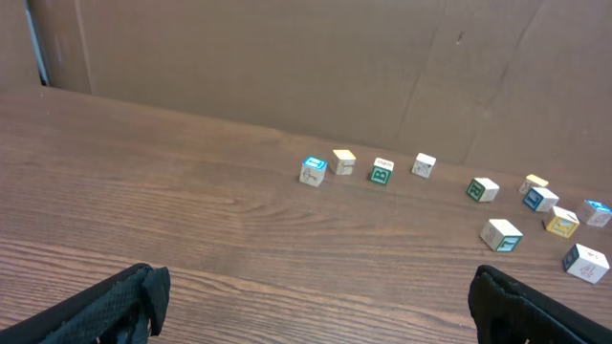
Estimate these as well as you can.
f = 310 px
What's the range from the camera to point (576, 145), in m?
0.606 metres
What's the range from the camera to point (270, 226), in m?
0.370 metres
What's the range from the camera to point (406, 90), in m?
0.578 metres
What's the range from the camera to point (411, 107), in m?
0.592 metres
